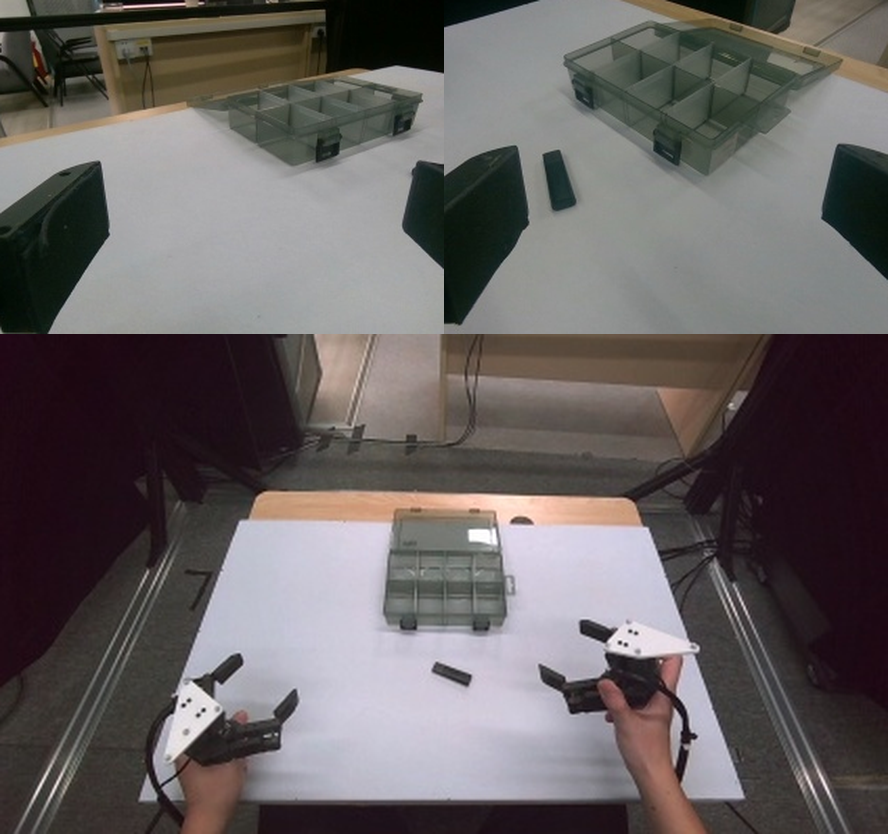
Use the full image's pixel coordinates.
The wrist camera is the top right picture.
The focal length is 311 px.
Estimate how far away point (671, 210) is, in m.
0.230
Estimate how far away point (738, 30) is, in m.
0.455
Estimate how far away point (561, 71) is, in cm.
38.3
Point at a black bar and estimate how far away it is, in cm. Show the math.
Position in the image: (558, 179)
Edges: (546, 183), (568, 177)
Span in pixels = sqrt((568 - 546)**2 + (183 - 177)**2) = 23 px
Actual span ~ 1.7 cm
Distance = focal length * actual span / span in pixels = 311 * 1.7 / 23 = 23.0 cm
